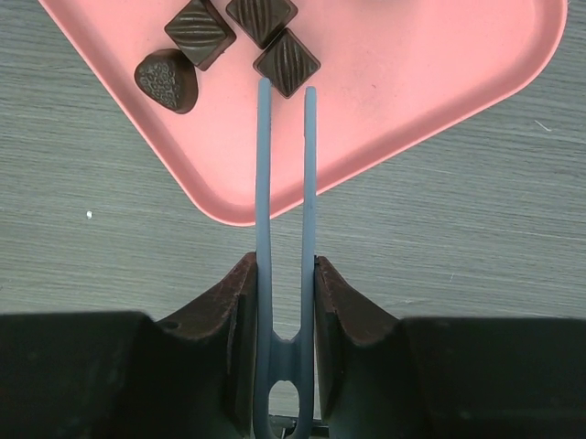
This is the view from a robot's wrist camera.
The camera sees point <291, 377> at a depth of 0.11 meters.
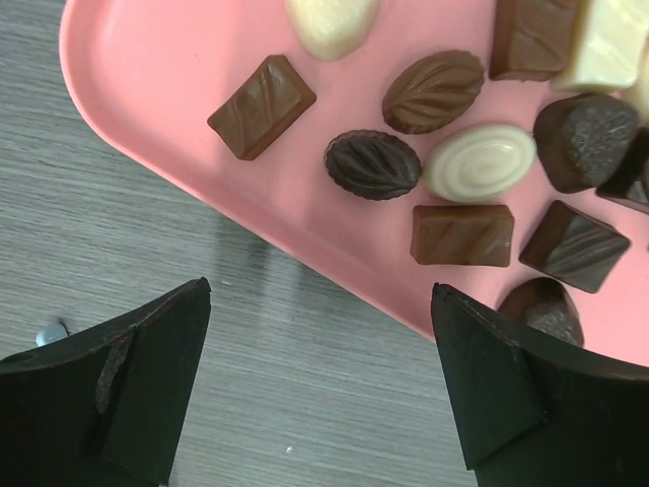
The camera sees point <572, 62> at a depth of 0.12 meters.
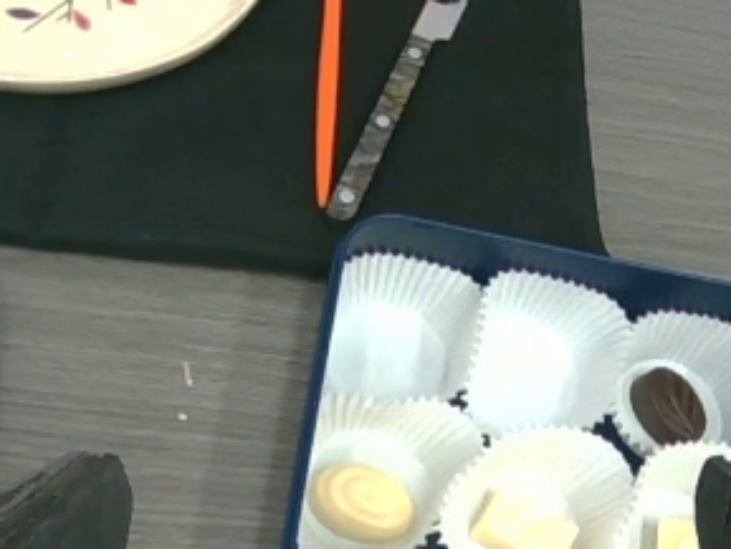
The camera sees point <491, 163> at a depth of 0.44 meters.
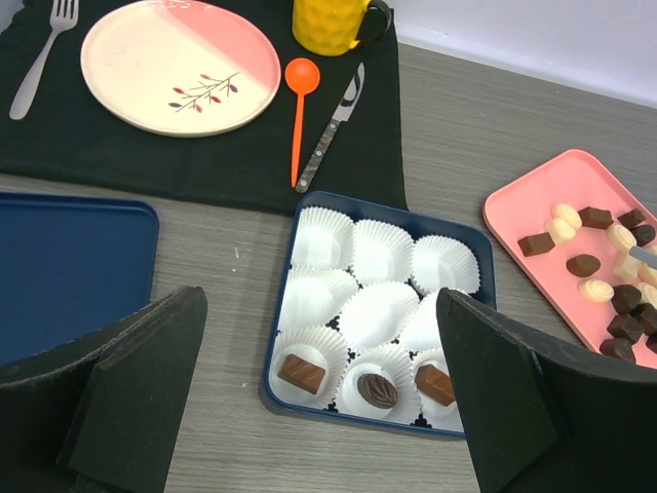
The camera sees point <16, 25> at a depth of 0.43 meters.
